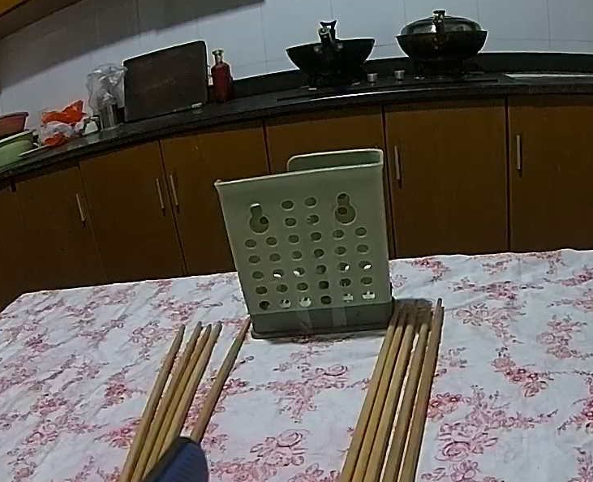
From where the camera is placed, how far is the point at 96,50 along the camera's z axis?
7.127 feet

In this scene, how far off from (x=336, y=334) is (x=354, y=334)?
1.6cm

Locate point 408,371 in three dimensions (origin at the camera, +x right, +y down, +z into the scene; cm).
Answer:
(8.0, 9.4, 34.6)

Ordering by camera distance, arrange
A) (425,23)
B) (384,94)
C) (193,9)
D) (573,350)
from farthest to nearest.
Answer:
(193,9), (425,23), (384,94), (573,350)

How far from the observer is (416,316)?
1.385 ft

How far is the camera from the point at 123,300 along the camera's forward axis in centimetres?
57.5

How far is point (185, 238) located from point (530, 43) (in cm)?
153.8

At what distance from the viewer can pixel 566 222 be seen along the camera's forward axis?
4.750 ft

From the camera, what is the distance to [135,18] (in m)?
2.088

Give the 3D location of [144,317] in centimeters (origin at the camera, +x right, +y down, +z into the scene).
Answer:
(-16.6, 7.7, 51.9)

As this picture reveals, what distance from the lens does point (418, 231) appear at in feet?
5.144

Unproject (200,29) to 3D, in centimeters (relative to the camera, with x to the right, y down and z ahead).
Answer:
(-46.0, -92.8, 204.8)

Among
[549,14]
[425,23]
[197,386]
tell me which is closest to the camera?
[197,386]

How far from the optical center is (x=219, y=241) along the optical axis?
1.723 meters

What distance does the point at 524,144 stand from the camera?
4.586 ft

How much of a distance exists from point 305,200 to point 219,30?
6.263ft

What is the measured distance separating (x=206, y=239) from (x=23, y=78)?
1.588m

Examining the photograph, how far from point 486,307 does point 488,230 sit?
119.2 cm

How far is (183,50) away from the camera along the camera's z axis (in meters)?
2.059

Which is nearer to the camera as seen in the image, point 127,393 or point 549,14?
point 127,393

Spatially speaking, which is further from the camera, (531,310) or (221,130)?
(221,130)

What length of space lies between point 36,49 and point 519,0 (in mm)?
2310
